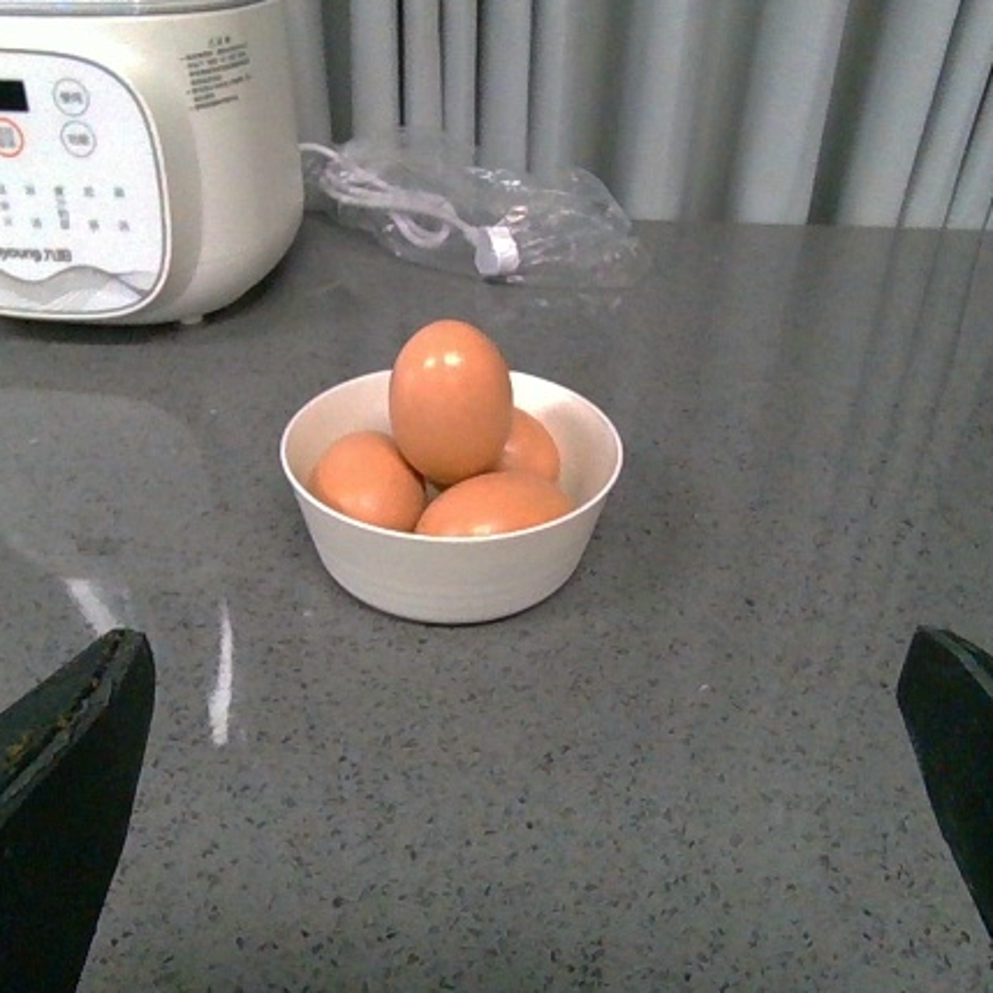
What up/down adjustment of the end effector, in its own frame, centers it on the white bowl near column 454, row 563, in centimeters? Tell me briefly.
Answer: You'd move 10.2 cm down.
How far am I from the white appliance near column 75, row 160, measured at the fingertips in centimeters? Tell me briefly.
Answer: 41.6 cm away.
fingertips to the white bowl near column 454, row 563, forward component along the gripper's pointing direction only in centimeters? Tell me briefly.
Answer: 15.1 cm more.
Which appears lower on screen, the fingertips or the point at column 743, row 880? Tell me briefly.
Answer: In the photo, the point at column 743, row 880 appears lower than the fingertips.
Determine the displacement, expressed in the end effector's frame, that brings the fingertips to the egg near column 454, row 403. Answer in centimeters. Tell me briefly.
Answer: You'd move 0.2 cm left, 7.0 cm down and 19.6 cm forward.
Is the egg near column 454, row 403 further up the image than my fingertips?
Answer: Yes.
